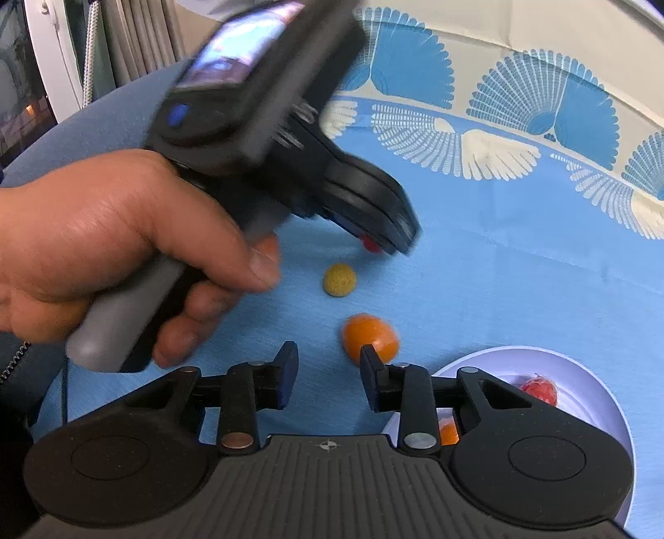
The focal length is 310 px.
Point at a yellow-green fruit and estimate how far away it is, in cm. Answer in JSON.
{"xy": [340, 279], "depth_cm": 24.7}
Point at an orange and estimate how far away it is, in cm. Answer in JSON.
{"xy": [363, 328], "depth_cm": 20.6}
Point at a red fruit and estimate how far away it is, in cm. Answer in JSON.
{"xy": [540, 388], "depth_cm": 15.6}
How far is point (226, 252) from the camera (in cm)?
10.1
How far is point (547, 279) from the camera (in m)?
0.244
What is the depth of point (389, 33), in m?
0.367
